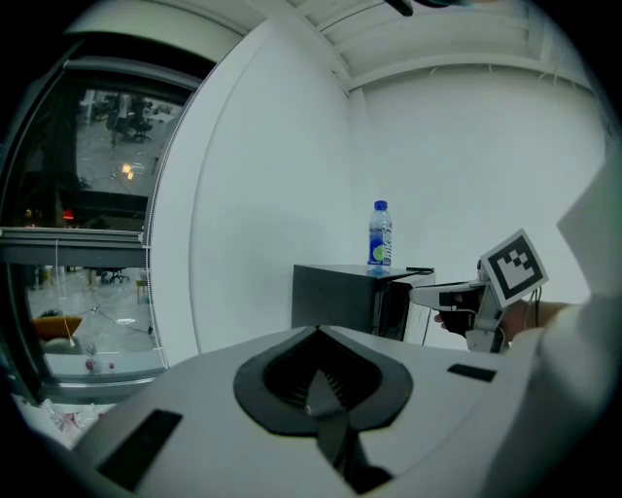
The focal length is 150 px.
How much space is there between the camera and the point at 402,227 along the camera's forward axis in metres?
0.849

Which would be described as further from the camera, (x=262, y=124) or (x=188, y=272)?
(x=262, y=124)

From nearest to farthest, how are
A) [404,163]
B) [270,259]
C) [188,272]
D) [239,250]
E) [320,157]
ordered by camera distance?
[188,272] → [239,250] → [270,259] → [320,157] → [404,163]

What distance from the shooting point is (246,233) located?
1.426 feet

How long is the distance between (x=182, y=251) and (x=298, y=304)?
399mm

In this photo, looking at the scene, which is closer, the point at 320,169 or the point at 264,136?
the point at 264,136

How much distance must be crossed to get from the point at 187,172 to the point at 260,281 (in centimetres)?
39.1

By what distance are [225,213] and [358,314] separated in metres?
0.441

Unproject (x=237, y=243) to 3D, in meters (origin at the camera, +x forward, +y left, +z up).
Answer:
(0.415, 0.233, 0.023)

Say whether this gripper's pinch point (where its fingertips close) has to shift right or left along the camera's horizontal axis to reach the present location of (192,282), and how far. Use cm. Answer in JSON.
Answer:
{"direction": "left", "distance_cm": 33.0}

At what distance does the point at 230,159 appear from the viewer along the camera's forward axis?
1.233ft

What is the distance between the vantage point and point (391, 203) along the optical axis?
0.892 meters

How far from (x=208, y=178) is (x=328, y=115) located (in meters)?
0.901

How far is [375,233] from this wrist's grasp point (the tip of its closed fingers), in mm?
343

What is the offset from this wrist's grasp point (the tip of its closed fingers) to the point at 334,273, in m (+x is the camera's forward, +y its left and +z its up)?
(0.262, -0.045, -0.005)

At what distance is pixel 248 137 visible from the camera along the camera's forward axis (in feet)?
1.333

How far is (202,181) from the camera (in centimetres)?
32.5

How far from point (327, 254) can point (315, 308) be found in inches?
14.63

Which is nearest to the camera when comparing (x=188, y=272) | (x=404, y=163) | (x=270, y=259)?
(x=188, y=272)

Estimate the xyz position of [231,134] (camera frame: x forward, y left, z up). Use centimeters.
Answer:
(36.3, 26.8, 37.9)

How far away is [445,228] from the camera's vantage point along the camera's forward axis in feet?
2.246

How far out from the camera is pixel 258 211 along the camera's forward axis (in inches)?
18.16

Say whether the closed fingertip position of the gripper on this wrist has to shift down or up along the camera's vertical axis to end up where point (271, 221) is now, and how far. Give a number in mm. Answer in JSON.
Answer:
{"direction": "up", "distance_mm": 160}

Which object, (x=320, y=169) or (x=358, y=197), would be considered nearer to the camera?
(x=320, y=169)

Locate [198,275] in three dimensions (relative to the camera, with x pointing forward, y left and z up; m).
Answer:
(0.332, 0.311, -0.066)

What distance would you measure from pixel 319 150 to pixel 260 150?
37.0 cm

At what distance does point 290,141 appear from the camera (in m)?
0.543
